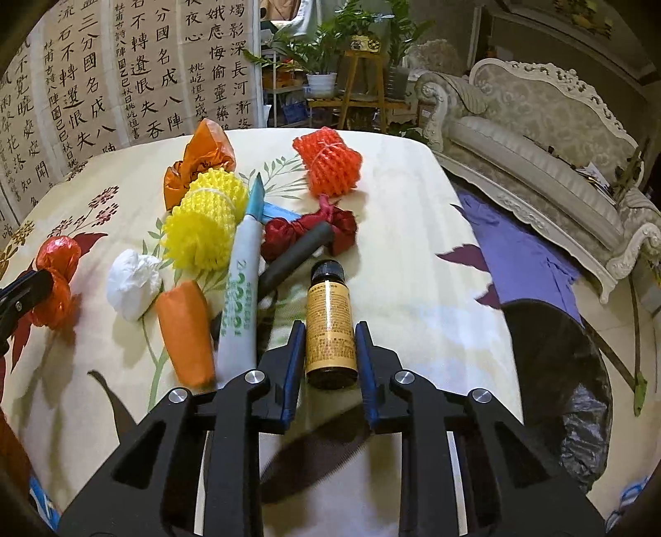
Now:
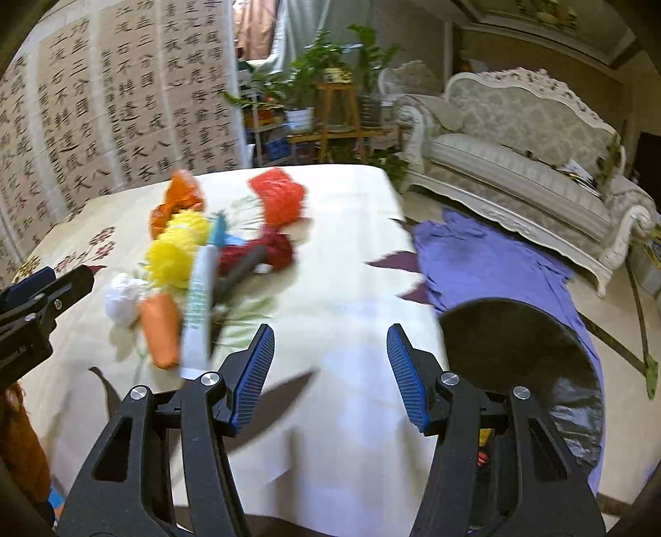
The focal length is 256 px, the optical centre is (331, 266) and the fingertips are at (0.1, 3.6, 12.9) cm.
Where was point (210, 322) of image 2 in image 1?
[256, 322]
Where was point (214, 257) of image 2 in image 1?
[257, 234]
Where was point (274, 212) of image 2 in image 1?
[327, 181]
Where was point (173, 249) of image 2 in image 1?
[200, 220]
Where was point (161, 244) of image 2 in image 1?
[185, 213]
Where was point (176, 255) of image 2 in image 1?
[204, 228]
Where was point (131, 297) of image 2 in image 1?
[142, 281]
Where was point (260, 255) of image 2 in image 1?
[323, 236]
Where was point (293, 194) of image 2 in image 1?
[351, 162]
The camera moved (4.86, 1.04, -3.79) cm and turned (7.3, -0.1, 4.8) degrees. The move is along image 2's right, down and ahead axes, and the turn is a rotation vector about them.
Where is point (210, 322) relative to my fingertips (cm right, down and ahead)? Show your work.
In image 1: (256, 322)
Lens distortion: too large to triangulate
Depth ≈ 17.3 cm
Right of the camera ≈ -9.0 cm
Down from the camera ≈ 4.1 cm
From the fingertips = (right, down, depth) − fingertips = (-9.0, 4.1, 17.3) − (0.1, 3.6, 12.9) = (-9.1, 0.5, 4.4) cm
Between the fingers? no
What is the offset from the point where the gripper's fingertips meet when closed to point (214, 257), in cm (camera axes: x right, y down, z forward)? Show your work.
In image 1: (257, 234)
Lens distortion: too large to triangulate
Depth ≈ 18.1 cm
Right of the camera ≈ -9.0 cm
Down from the camera ≈ -0.7 cm
From the fingertips = (right, down, depth) − fingertips = (-9.0, -0.7, 18.1) − (0.1, 3.6, 12.9) = (-9.1, -4.3, 5.2) cm
Between the fingers? no
